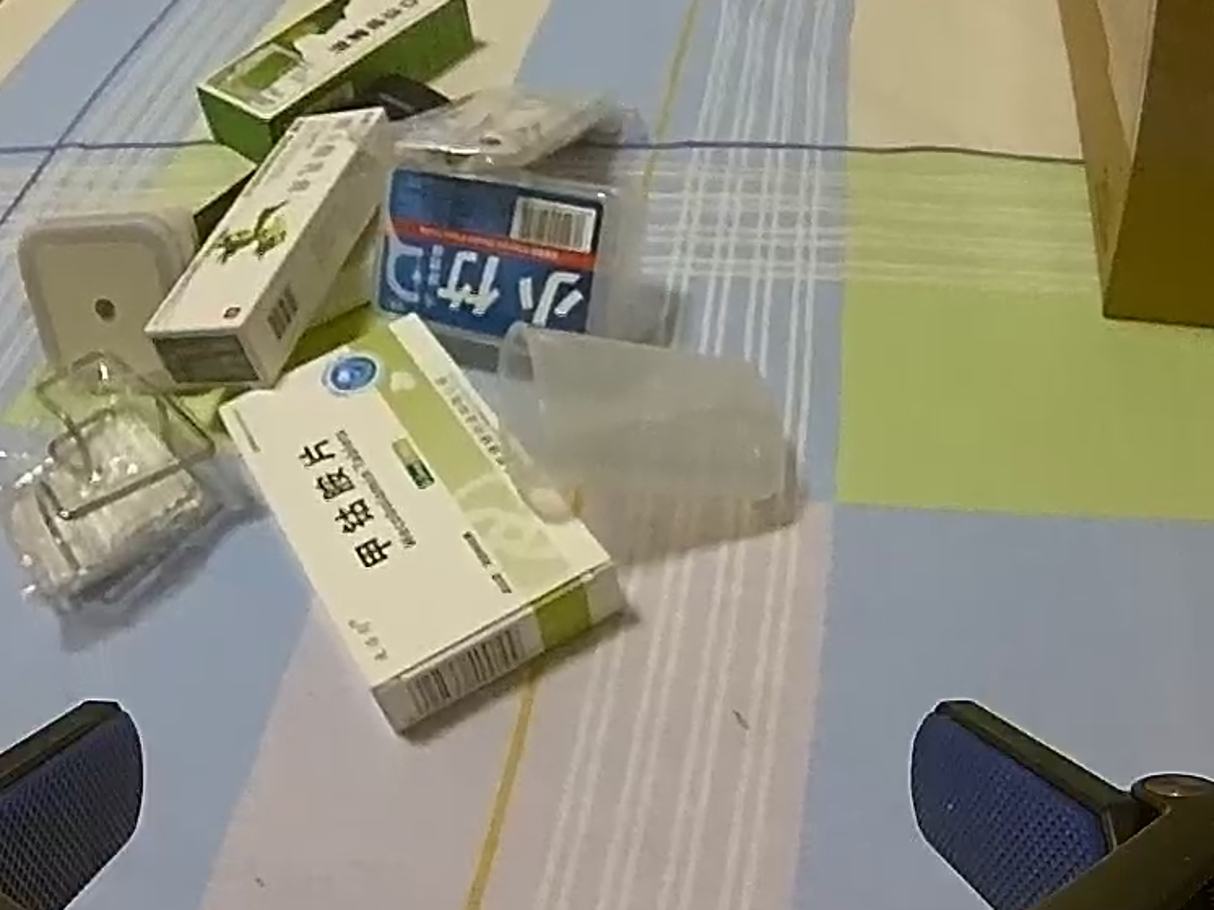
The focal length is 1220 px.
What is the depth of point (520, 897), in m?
0.275
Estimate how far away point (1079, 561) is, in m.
0.311
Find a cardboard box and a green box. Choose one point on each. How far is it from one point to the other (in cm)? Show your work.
Cardboard box: at (379, 463), depth ≈ 34.1 cm
Green box: at (389, 25), depth ≈ 50.3 cm
Gap in the image plane ≈ 18.3 cm
Depth gap = 50.3 - 34.1 = 16.2 cm
Total distance = √(gap in the image plane² + depth gap²) = √(18.3² + 16.2²) = 24.4 cm
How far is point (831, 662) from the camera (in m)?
0.305
